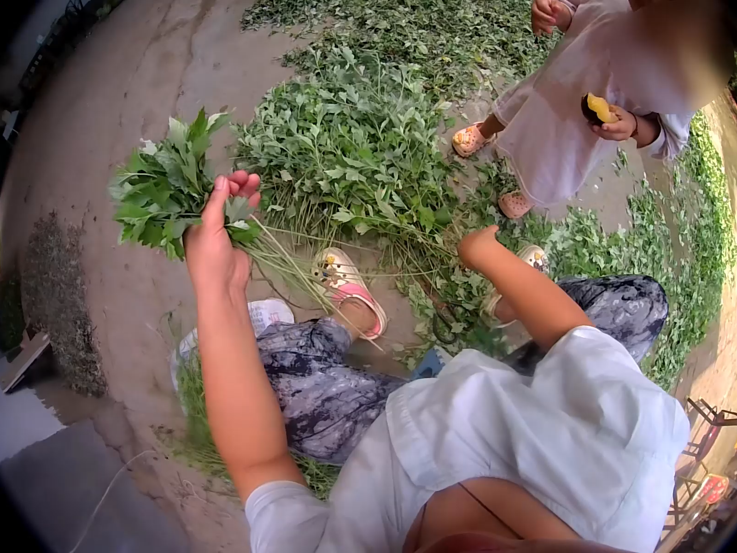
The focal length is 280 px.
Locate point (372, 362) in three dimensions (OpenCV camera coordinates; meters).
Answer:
(0.011, 0.238, 0.761)

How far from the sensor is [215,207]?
0.710ft

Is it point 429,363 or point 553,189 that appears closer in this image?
point 553,189

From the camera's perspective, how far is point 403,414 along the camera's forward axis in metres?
0.27

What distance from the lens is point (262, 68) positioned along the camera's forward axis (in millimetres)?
733

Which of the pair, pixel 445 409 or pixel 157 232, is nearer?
pixel 157 232

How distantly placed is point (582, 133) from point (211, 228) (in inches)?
19.64

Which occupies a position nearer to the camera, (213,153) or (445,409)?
(445,409)

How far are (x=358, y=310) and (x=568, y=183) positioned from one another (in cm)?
51.5

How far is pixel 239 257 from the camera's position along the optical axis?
0.802ft

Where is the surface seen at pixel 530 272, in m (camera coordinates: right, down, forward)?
(0.223, -0.005, 0.345)

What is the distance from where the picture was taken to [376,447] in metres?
0.25

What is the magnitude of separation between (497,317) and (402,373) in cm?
30.0

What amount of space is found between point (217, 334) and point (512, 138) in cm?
55.3

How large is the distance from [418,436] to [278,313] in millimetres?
585

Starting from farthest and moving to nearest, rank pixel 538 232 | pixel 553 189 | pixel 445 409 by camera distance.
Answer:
pixel 538 232 → pixel 553 189 → pixel 445 409

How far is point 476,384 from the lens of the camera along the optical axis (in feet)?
0.82

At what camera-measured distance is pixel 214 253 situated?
8.47 inches

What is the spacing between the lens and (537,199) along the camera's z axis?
0.48 meters

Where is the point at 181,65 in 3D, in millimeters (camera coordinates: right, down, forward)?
(-813, -885, 738)

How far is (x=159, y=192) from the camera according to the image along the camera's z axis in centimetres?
16.8

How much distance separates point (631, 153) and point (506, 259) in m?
0.99

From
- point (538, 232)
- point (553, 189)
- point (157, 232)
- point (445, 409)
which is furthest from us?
point (538, 232)
